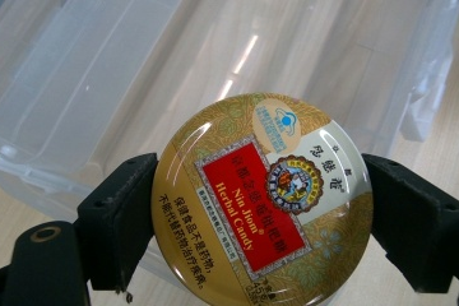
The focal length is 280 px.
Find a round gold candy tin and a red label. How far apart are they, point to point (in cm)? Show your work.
Round gold candy tin: pixel (262, 207), depth ≈ 8.1 cm
Red label: pixel (268, 236), depth ≈ 8.0 cm
Offset across the image ≈ 0.9 cm
Depth offset = 8.1 - 8.0 = 0.1 cm
Distance = √(offset across the image² + depth offset²) = √(0.9² + 0.1²) = 0.9 cm
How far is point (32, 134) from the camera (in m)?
0.255
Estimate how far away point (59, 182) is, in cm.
11.5
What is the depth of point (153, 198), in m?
0.086
